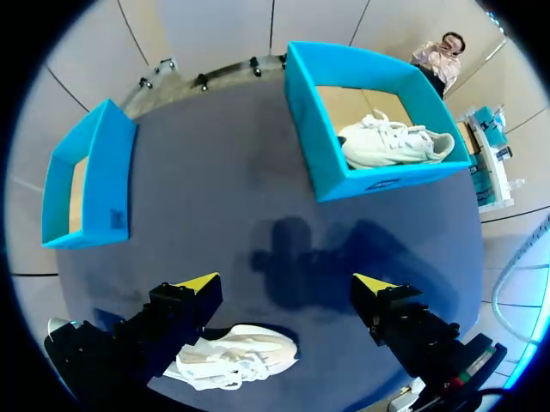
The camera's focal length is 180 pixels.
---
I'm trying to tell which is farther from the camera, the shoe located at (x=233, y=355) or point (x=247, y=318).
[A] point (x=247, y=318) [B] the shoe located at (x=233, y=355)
A
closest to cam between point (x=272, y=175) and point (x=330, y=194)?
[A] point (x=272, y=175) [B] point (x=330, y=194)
B
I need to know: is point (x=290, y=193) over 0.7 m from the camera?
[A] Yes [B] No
B
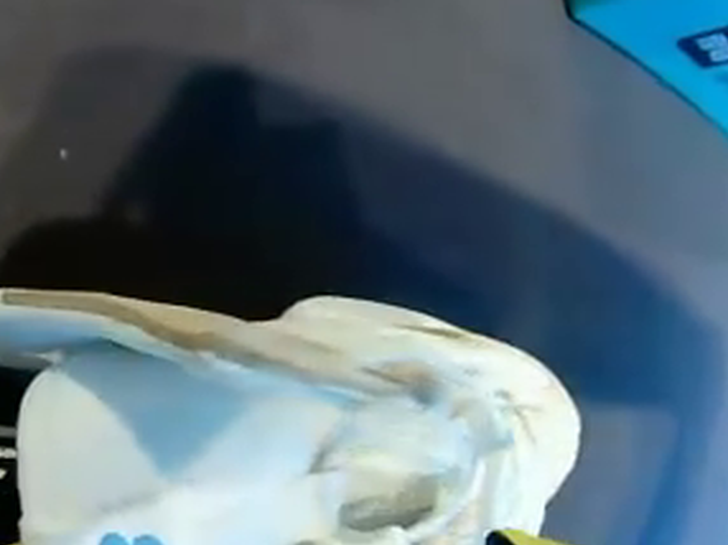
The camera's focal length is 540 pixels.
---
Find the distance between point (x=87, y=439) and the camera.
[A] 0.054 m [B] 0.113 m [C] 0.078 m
C
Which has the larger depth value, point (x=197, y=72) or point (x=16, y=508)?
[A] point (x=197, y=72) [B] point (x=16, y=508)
A
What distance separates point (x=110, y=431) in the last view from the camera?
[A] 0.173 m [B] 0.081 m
B
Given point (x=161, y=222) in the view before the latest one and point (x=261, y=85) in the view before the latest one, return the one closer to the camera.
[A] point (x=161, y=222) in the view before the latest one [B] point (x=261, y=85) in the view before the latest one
A
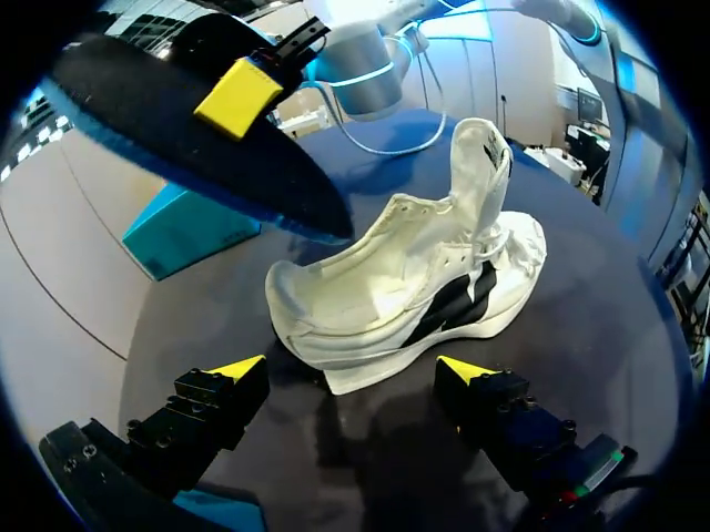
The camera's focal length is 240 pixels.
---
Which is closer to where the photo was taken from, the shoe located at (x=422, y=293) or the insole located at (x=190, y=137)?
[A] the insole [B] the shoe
A
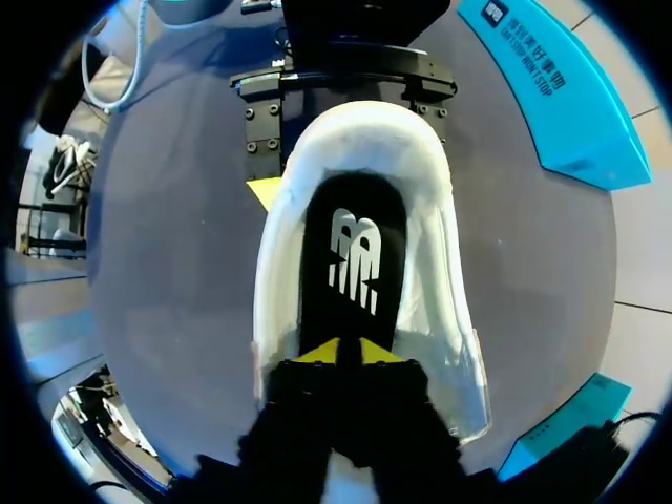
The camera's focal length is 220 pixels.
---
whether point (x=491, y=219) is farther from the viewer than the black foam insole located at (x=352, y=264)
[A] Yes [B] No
A
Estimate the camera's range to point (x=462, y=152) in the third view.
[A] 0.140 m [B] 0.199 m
A
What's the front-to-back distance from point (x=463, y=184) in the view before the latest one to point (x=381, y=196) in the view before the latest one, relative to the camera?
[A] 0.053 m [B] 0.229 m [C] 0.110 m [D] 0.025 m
B
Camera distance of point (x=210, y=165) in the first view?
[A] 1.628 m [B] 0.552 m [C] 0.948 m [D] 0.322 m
D
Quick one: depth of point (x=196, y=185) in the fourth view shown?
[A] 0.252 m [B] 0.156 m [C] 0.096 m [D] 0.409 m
B
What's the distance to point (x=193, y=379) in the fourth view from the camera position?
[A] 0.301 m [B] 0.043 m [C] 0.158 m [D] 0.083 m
C
